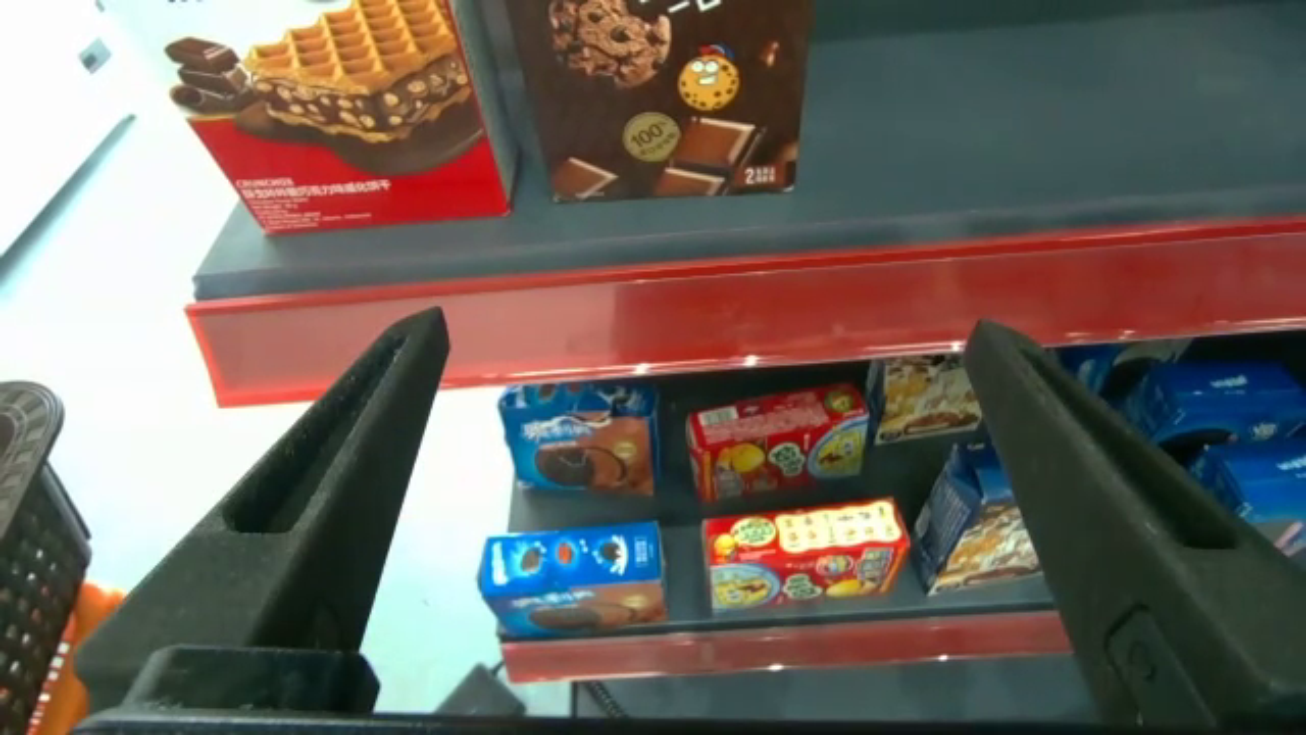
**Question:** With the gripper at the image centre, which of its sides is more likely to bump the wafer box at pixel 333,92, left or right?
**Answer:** left

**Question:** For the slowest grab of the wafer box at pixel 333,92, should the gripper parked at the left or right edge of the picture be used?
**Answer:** right

